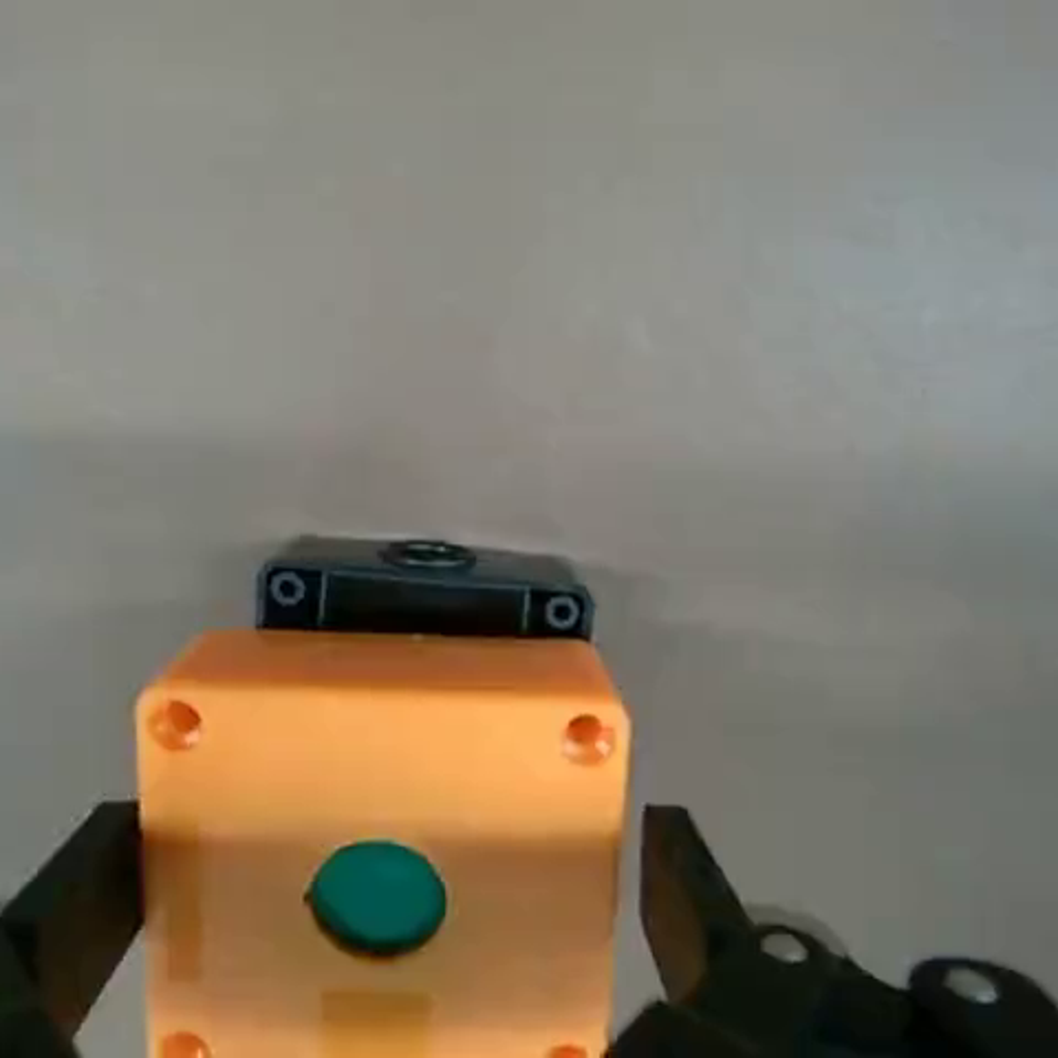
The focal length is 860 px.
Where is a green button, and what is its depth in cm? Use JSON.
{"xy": [375, 893], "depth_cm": 13.1}
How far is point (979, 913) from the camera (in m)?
0.218
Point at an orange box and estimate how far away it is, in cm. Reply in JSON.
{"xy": [292, 748], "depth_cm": 13.0}
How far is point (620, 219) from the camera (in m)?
0.192
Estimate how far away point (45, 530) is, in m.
0.206
